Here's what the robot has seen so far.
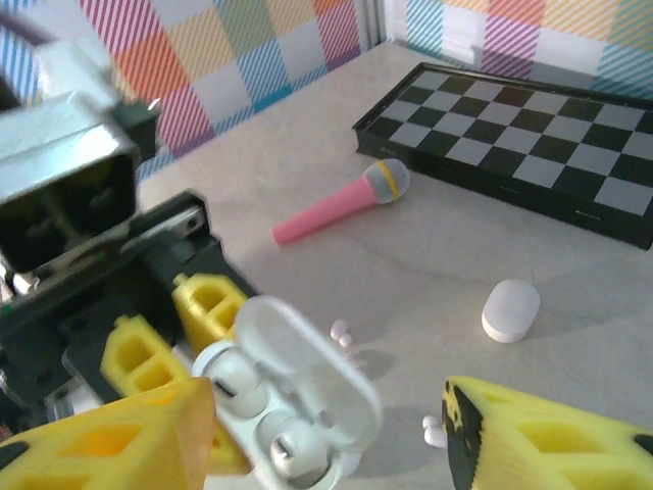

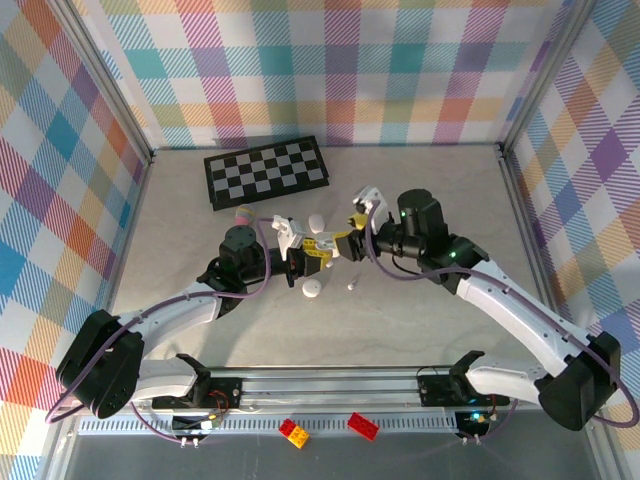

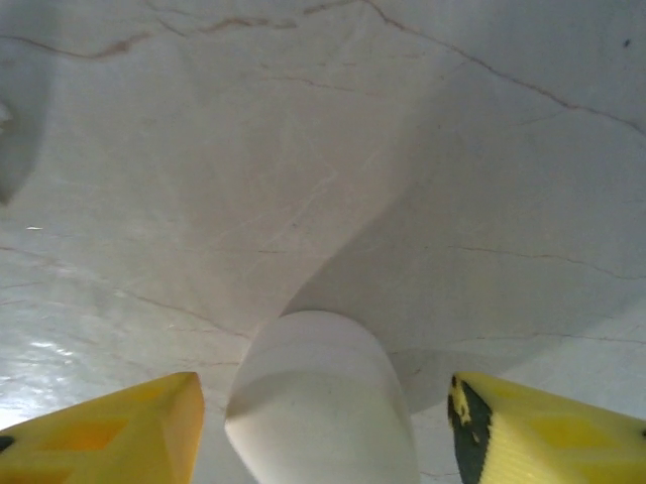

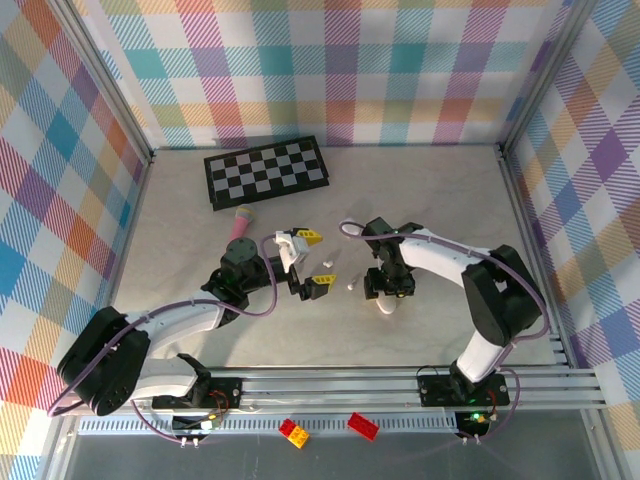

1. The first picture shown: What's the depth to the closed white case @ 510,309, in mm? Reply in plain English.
It's about 352 millimeters away.
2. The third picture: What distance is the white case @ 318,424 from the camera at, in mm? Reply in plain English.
About 87 millimeters.
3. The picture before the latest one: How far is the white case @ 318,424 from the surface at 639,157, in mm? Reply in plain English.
My estimate is 86 millimeters.
